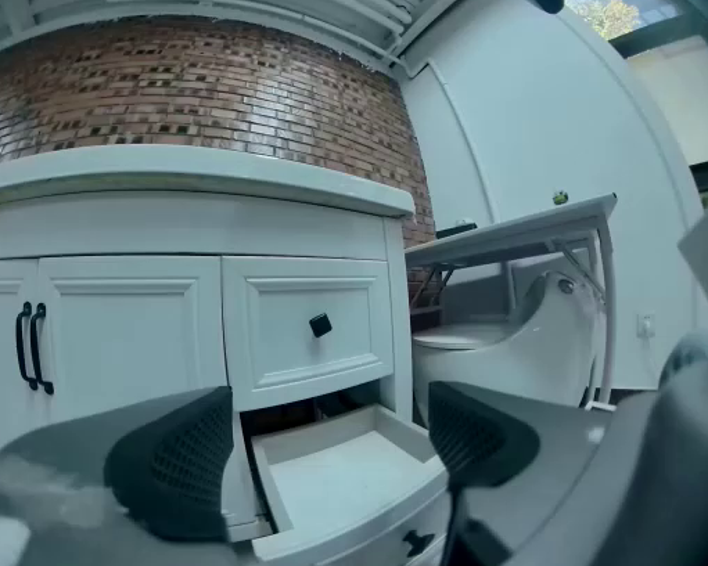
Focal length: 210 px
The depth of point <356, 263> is 37.1 cm.
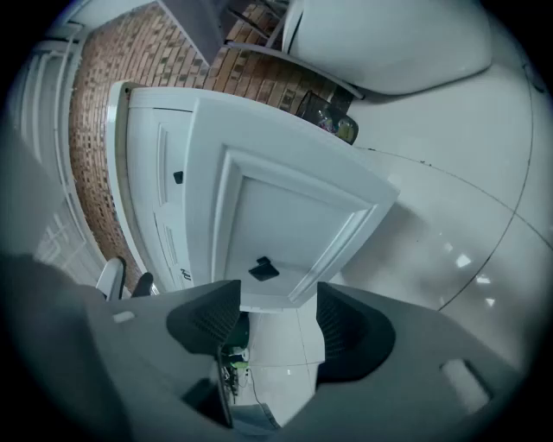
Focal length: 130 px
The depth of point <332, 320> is 6.8 cm.
